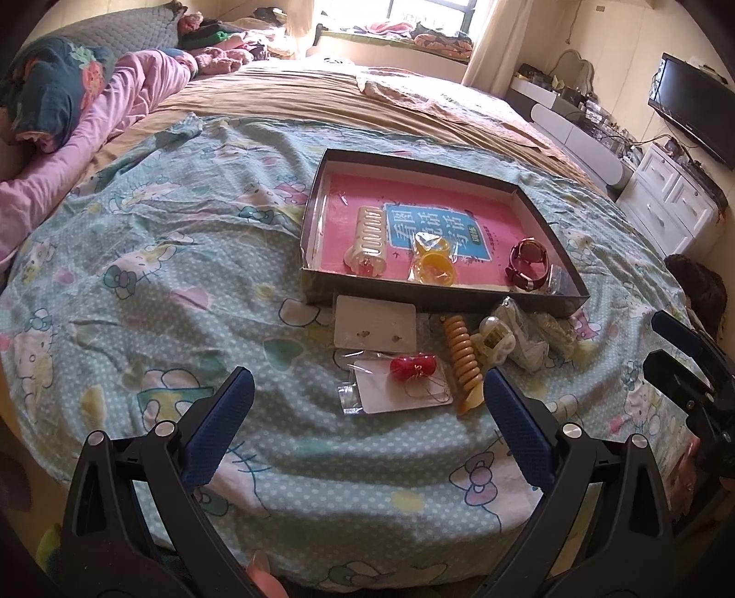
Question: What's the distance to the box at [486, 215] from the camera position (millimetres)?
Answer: 368 mm

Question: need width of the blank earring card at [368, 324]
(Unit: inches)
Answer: 1.5 in

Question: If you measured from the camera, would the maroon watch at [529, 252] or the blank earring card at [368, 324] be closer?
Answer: the blank earring card

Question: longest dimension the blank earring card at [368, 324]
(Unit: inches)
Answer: 2.6 in

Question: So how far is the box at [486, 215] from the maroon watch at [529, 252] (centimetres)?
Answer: 9.3 cm

